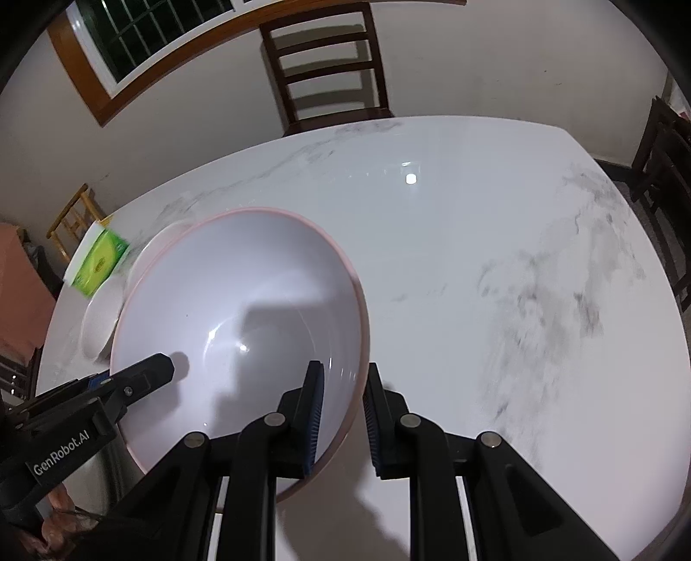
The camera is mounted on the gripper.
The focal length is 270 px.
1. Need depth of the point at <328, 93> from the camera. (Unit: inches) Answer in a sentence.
The distance between the lens and the point at <328, 93> is 30.0 inches.
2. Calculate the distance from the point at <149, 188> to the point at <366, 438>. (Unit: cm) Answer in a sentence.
The distance of the point at <149, 188> from the point at <366, 438> is about 144.4 centimetres.
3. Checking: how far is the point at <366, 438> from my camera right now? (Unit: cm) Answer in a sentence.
In this image, the depth of the point at <366, 438> is roughly 17.2 centimetres.
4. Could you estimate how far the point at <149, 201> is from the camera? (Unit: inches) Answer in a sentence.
Along the camera's viewing axis, the point at <149, 201> is 17.6 inches out.
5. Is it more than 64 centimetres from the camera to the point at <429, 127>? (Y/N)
N
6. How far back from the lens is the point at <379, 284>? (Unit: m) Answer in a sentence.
The point at <379, 284> sits 0.229 metres from the camera.
